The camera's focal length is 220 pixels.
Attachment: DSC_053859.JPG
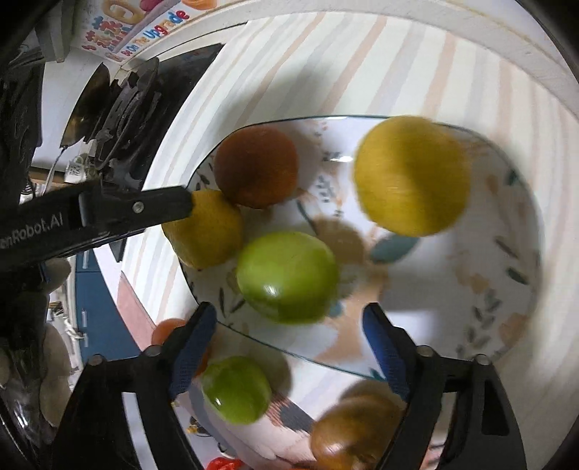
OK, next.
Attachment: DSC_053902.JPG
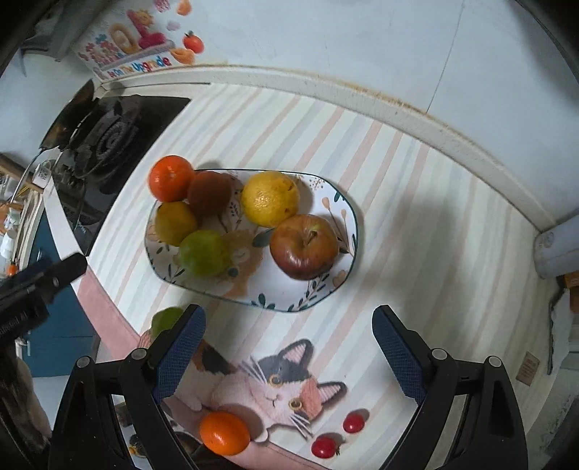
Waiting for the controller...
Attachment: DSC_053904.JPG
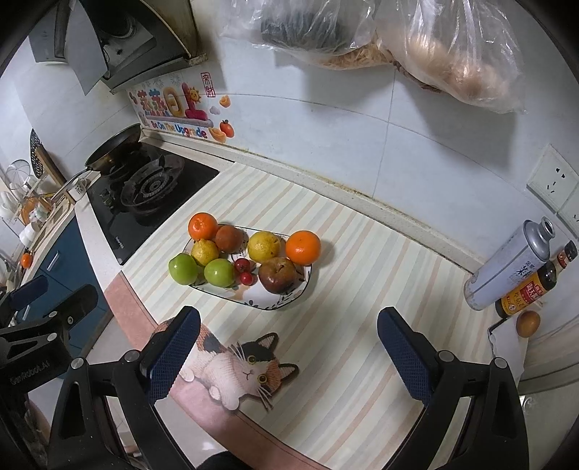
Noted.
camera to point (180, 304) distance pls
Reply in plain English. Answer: Close to 41.3 cm.
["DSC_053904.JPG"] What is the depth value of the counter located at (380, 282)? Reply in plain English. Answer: Estimated at 40.0 cm.
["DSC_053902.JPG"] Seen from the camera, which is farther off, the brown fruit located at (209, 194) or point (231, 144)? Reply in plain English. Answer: The more distant is point (231, 144).
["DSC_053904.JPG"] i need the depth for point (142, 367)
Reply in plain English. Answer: The camera is 6.2 cm from point (142, 367).
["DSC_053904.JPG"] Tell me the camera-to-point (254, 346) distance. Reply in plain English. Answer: Its depth is about 35.9 cm.
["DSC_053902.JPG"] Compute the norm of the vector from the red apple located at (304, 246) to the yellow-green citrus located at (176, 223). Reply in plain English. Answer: I get 14.9 cm.
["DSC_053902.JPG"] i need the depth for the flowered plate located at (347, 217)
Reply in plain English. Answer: About 23.5 cm from the camera.
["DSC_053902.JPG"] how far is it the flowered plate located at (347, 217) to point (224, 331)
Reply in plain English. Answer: Straight line: 19.6 cm.
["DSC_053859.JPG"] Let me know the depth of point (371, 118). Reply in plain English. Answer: About 11.7 cm from the camera.
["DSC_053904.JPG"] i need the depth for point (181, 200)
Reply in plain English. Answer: Maybe 58.1 cm.
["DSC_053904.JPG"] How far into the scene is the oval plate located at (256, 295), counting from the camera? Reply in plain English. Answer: I'd say 40.1 cm.
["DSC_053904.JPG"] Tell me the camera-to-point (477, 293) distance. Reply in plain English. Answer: Somewhere near 31.4 cm.
